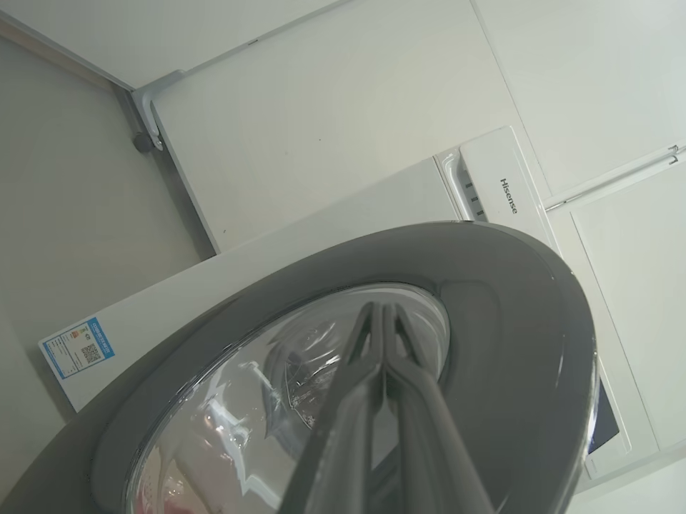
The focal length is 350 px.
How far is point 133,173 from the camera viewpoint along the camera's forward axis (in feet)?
3.007

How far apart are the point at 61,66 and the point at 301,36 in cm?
55.7

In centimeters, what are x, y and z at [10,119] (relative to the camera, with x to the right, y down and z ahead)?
(-55.5, -23.0, 61.8)

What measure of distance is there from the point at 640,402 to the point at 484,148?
103.0 centimetres

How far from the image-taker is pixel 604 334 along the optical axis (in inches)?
36.87

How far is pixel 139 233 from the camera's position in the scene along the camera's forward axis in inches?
33.39

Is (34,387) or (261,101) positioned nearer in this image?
(34,387)

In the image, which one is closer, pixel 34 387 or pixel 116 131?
pixel 34 387

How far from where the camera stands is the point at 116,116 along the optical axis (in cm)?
93.2

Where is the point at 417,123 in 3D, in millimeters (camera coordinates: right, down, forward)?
(207, -365, 953)

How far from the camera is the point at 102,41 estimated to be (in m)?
0.822

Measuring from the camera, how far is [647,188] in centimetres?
89.9

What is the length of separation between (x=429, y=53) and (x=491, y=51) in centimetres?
17.1

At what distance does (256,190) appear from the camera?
100.9 cm

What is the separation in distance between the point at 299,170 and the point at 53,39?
577 mm

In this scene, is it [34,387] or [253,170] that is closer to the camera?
[34,387]

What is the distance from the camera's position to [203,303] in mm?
497

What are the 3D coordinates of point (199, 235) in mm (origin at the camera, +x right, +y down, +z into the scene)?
(-409, -58, 1049)

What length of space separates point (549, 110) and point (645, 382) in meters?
0.850

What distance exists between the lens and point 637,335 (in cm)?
91.7

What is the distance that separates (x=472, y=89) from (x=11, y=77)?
99.0cm
